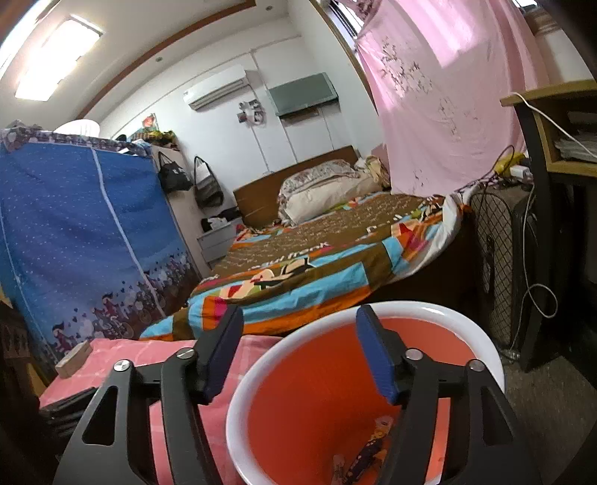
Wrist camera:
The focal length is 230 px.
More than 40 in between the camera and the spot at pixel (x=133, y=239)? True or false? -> True.
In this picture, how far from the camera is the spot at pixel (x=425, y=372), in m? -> 0.063 m.
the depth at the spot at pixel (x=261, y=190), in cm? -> 244.2 cm.
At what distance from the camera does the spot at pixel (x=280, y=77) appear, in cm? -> 220.0 cm.
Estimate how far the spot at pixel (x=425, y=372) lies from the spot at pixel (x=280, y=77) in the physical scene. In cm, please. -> 300.9 cm.
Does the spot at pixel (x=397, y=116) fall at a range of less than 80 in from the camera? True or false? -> True.
